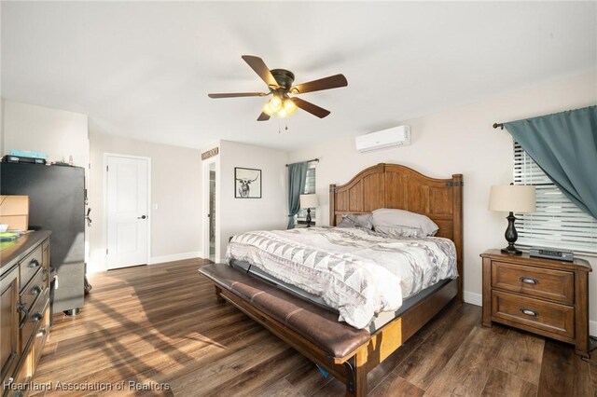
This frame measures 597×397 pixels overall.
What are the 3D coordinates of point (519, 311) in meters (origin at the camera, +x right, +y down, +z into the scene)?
(2.06, 1.06, 2.20)

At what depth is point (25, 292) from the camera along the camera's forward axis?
1459mm

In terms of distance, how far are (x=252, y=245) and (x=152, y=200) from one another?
326 centimetres

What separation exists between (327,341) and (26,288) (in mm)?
1902

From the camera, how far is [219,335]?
2.21 m

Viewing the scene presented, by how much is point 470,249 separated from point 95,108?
5.11m

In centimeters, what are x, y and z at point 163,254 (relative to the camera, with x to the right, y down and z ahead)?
(-279, 117, 487)

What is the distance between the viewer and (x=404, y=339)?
1.86 m

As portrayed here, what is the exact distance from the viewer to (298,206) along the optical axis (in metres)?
5.25

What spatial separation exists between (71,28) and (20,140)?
2.17 m

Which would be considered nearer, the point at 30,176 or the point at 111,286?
the point at 30,176

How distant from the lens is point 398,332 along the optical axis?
1.81 metres

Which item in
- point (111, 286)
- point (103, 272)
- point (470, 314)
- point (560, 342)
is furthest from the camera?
point (103, 272)

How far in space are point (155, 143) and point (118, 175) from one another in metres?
0.92

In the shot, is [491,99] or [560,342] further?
[491,99]

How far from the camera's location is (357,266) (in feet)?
5.45

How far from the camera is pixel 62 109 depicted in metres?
3.05

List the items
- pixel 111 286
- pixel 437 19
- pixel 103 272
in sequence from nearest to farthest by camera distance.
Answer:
pixel 437 19
pixel 111 286
pixel 103 272

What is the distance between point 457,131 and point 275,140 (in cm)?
297

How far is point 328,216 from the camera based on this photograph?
15.4 ft

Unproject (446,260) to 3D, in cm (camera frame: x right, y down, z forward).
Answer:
(157, 66, 250)

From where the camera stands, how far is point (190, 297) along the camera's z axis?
3.06 m

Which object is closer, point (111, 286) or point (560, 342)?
point (560, 342)
